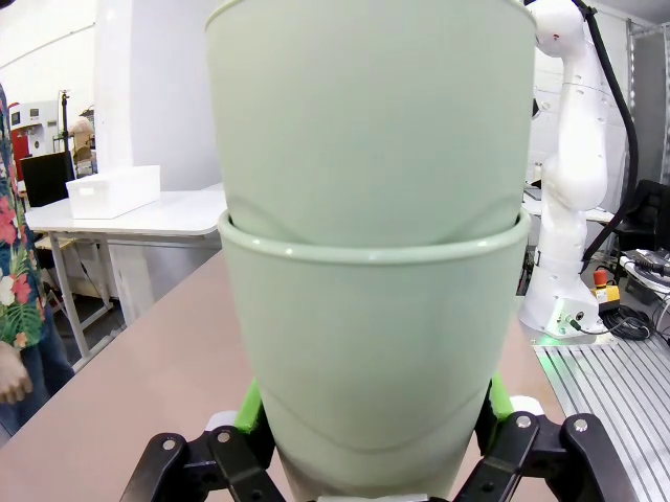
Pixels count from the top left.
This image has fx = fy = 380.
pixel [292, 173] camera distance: 66 mm
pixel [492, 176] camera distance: 67 mm
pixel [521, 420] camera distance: 92 mm
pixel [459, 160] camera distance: 63 mm
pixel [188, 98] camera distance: 2204 mm
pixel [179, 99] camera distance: 2100 mm
